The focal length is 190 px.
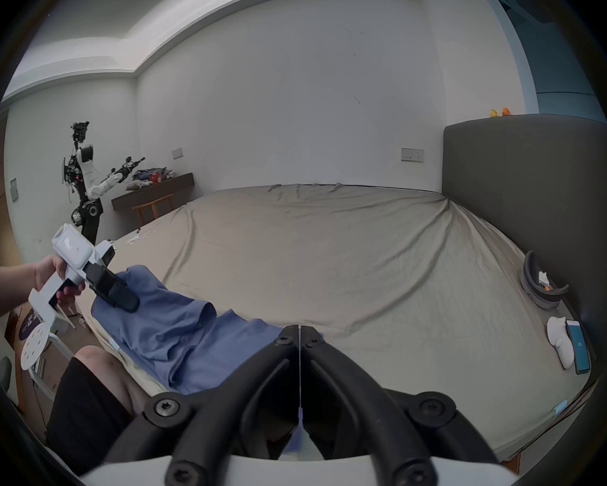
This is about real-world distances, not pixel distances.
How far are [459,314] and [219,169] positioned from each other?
1895mm

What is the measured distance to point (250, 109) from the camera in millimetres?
1279

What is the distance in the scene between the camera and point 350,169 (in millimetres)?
1325

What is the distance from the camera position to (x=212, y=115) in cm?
136.1

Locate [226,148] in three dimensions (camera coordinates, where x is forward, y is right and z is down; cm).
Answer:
(148.2, -67.3, -84.0)

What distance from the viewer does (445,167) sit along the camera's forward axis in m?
1.035

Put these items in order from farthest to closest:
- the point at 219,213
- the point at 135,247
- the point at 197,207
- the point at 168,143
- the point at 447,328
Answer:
the point at 168,143 > the point at 197,207 > the point at 219,213 > the point at 135,247 > the point at 447,328

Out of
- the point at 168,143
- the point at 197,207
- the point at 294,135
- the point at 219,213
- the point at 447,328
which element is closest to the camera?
the point at 447,328

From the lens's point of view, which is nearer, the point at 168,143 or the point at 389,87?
the point at 389,87

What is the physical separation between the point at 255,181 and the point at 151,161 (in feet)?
5.081

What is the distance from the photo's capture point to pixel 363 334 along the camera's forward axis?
0.275 meters

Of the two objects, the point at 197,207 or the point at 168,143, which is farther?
the point at 168,143

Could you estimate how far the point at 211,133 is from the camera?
56.79 inches

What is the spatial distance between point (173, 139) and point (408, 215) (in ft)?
7.330

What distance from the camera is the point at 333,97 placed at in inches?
43.61

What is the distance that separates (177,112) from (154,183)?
814mm

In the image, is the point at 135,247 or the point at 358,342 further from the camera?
the point at 135,247

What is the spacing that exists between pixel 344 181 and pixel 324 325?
126.2 cm

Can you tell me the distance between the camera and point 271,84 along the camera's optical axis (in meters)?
1.147

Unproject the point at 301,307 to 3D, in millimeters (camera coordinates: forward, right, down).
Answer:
(341, -3, 119)

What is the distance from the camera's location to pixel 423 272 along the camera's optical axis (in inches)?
15.50

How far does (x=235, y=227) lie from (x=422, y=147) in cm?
133.1

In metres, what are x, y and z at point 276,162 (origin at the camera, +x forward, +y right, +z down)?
(1.446, -0.216, -0.643)
